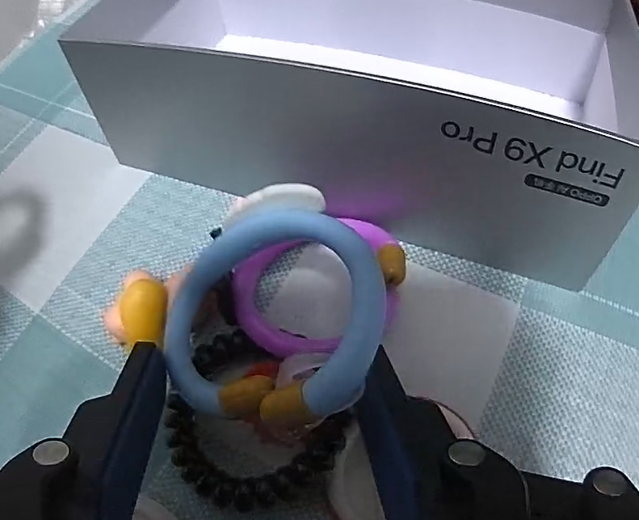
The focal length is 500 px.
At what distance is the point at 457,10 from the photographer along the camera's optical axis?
0.581 feet

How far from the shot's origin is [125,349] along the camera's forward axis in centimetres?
14.4

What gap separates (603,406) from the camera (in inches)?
4.91

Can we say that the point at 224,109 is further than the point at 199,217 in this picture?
No

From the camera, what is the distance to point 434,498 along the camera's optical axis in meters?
0.073

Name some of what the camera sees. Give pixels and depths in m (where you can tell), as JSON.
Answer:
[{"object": "box", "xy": [370, 142], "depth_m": 0.128}, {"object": "black bead bracelet", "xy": [248, 474]}, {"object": "blue ring bracelet", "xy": [277, 302]}]

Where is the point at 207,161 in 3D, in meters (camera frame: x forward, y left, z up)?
(0.164, 0.038, 0.033)

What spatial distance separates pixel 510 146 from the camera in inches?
4.34

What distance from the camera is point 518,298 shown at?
14.6 cm

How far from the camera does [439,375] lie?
0.136 m

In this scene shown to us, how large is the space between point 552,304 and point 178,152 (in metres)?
0.134

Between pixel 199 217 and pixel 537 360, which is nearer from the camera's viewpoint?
pixel 537 360

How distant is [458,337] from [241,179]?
8.7cm

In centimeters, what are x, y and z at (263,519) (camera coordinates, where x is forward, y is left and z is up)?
(11.5, 1.3, -6.7)

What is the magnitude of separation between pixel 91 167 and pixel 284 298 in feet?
0.338

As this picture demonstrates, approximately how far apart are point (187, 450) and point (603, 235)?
0.410ft

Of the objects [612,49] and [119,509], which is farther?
[612,49]

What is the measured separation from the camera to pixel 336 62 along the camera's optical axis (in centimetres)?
20.9
